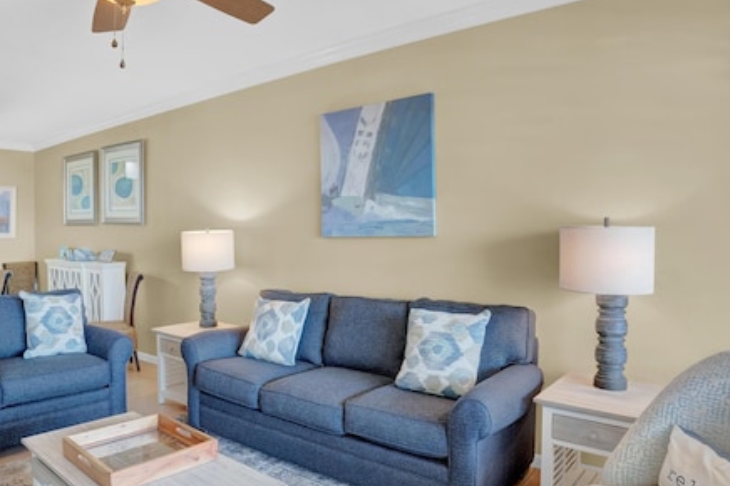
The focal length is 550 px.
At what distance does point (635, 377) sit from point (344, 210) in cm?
193

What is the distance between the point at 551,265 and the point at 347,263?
4.44 ft

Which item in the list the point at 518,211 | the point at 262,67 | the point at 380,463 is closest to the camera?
the point at 380,463

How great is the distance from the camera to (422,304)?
3.23 m

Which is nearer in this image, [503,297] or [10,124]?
[503,297]

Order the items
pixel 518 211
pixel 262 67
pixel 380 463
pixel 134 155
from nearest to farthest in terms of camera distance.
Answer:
1. pixel 380 463
2. pixel 518 211
3. pixel 262 67
4. pixel 134 155

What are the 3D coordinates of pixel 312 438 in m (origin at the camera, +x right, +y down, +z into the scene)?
(-0.29, 1.03, 2.89)

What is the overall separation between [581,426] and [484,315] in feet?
2.22

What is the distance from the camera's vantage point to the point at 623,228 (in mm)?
2487

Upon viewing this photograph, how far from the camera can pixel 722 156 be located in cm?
262

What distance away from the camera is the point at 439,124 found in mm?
3371

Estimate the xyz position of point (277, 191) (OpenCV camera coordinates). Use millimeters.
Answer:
(-692, -398, 4187)

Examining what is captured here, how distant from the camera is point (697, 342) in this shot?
2.71 metres

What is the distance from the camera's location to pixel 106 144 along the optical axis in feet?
18.8

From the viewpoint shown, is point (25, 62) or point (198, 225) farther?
point (198, 225)

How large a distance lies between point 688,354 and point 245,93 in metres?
3.44

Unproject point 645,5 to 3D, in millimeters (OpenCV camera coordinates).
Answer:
(1331, -1140, 2763)

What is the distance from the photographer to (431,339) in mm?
2913

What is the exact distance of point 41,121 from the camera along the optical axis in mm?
5549

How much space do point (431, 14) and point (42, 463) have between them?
303cm

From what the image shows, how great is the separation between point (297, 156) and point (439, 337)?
6.04 ft

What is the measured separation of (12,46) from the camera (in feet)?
10.8

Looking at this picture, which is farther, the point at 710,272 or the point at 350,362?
the point at 350,362
